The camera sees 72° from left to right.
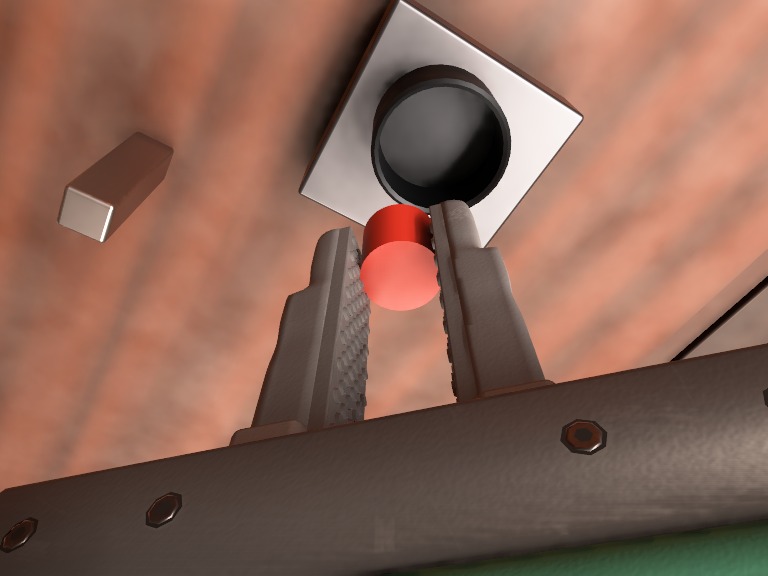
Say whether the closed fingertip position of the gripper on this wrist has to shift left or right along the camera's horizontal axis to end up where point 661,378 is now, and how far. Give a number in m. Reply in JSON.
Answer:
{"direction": "right", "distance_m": 0.028}

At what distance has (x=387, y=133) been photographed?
0.232 m

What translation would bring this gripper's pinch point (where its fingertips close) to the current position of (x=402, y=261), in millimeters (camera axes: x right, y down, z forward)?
(1, 5, -13)

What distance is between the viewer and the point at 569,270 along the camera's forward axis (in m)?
0.310

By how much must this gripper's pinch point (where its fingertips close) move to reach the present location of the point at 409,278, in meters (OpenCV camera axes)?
(0.003, 0.010, -0.010)

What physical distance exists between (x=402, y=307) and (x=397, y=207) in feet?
0.095

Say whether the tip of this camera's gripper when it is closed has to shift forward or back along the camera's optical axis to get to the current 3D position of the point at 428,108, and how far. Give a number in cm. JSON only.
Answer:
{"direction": "forward", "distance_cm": 7.3}

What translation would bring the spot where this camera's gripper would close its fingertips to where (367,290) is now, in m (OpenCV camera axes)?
(-0.009, 0.013, -0.008)

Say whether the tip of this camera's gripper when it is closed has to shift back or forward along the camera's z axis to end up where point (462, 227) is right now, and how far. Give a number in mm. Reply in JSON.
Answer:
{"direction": "back", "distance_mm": 23}

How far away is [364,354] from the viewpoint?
0.125m

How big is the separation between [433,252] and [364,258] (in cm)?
1.8

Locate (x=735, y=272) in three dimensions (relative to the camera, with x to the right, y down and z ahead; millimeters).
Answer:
(205, -9, 309)

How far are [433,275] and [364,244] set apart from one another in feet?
0.070

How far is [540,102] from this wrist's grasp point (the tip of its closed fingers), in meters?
0.118

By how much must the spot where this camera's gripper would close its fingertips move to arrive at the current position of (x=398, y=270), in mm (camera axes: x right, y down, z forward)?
(0, 8, -12)

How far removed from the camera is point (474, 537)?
5.2 centimetres

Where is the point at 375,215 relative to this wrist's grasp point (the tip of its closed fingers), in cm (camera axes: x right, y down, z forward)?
(-0.7, -0.9, 0.1)

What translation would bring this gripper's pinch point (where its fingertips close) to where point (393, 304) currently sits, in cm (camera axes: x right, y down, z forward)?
(-0.2, 1.7, -0.6)

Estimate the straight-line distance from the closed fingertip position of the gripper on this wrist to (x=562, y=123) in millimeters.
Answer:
123

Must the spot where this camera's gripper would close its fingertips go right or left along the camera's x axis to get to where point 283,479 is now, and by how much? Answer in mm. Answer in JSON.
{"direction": "left", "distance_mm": 16}
